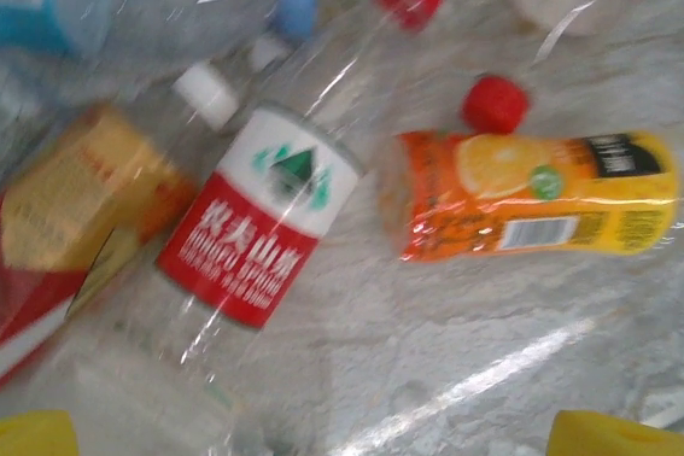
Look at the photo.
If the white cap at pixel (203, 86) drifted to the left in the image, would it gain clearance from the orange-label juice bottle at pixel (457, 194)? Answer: yes
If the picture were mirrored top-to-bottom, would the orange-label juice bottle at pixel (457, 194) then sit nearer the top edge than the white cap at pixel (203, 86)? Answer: yes
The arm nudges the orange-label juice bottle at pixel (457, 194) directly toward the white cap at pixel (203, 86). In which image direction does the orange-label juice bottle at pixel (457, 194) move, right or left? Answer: left
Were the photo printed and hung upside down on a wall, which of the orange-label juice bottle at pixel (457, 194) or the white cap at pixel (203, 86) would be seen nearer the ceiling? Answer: the orange-label juice bottle
